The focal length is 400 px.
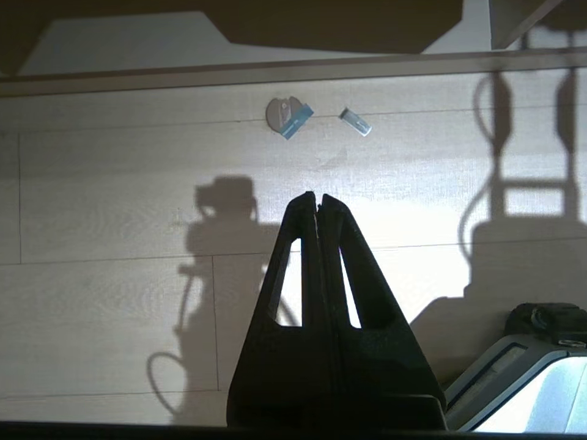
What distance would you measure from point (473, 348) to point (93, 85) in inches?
26.35

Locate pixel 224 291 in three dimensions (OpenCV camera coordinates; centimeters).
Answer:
(-10.4, 10.6, 58.8)

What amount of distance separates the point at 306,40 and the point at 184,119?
0.210m

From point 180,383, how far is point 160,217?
24.9 cm

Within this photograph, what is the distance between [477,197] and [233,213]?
1.187ft

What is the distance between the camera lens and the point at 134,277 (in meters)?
0.586

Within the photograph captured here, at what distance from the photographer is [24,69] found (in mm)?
516

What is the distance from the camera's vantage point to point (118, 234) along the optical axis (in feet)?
1.926

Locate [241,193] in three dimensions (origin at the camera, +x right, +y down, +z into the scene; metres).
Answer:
(-0.078, -0.040, 0.592)

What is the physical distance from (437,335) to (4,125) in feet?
2.370

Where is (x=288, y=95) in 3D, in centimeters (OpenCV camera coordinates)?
(-0.9, -18.5, 59.5)

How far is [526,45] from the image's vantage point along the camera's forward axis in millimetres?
529

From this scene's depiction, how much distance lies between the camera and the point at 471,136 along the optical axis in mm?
599

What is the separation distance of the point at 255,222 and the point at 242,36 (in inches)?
10.02

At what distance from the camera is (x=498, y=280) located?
1.950 ft

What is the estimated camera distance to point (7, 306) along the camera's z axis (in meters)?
0.588

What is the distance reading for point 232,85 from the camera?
0.592m

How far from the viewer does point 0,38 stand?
51.5cm
